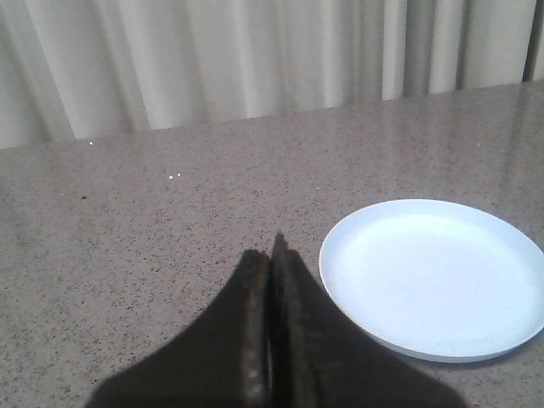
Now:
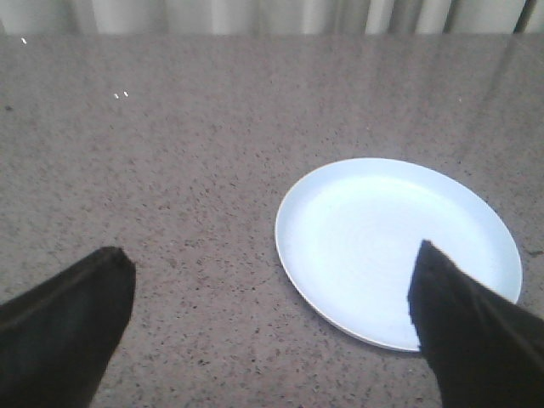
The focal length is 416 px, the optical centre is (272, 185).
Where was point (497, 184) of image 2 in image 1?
[525, 212]
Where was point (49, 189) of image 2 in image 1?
[123, 257]
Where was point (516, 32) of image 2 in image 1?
[525, 80]
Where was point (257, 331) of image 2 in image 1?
hidden
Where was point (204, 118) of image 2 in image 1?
[247, 186]
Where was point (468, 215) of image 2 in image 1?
[499, 241]
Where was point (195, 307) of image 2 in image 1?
hidden
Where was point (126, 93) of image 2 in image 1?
[179, 174]
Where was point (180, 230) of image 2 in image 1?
hidden
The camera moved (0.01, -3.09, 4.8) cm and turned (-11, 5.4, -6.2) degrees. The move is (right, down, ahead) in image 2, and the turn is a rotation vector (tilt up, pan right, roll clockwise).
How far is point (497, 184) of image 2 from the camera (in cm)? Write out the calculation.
Same point in image 1: (525, 212)
Lens distortion: small
Corrected for the turn = (525, 212) rotated by (11, -5.4, 6.2) degrees = (474, 156)
Disparity in y = 156 − 184 = -28 px
Pixels from centre = 156 − 185 = -29 px
Depth = (focal length × move down − pixels from centre × move ahead) ÷ disparity = (416 × (-3.09) − (-29) × 4.8) ÷ (-28) = (-1285.44 − (-139.2)) ÷ (-28) = -1146.24 ÷ (-28) = 40.9 cm
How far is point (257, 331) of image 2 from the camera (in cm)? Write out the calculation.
Same point in image 1: hidden, so can't triangulate
Depth ≈ 28.4 cm
